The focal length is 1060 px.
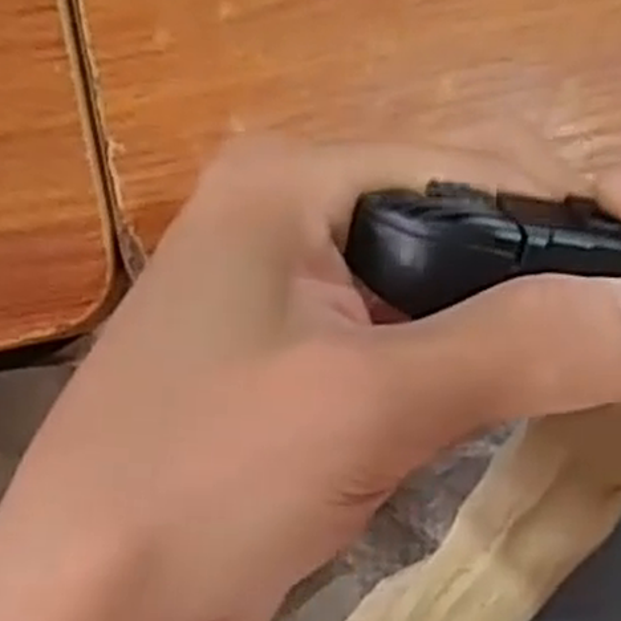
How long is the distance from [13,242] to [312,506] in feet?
0.425

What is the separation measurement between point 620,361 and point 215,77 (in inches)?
5.01

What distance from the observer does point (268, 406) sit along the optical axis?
140 mm

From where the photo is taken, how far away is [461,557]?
0.269m

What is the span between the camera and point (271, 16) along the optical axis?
0.241 meters

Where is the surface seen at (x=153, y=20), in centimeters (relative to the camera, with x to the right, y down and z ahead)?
(-3.5, -6.5, 24.0)

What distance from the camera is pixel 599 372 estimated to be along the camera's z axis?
0.489 ft

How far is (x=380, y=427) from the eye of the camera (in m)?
0.136

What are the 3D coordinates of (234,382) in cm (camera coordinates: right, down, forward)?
(-1.0, 1.0, 14.4)

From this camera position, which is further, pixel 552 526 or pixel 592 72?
pixel 552 526

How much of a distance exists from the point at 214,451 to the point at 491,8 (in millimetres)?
147

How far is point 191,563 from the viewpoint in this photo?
142 mm

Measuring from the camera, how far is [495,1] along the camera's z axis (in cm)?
24.4

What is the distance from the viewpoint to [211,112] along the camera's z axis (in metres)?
0.240

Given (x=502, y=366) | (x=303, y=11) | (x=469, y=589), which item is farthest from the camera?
(x=469, y=589)

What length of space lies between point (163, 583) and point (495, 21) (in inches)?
6.19

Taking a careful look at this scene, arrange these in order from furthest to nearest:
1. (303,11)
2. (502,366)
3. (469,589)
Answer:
(469,589)
(303,11)
(502,366)

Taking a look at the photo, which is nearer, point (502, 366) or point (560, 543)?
point (502, 366)

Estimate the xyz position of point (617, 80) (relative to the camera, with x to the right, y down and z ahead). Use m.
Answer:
(0.073, -0.054, 0.245)

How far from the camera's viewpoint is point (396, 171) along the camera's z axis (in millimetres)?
166

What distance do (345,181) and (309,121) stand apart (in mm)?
82
